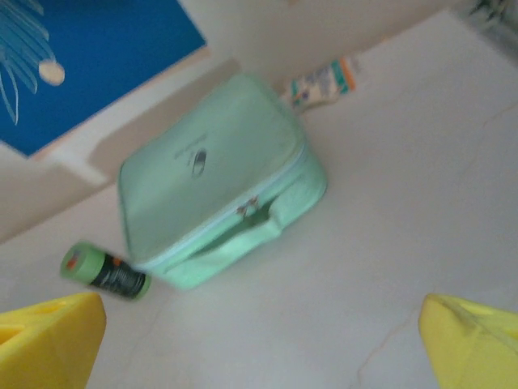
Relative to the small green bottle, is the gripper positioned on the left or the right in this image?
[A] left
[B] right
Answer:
B
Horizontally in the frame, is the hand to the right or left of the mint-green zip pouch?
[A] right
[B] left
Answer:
A
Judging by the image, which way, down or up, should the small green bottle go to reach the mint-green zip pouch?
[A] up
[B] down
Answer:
A
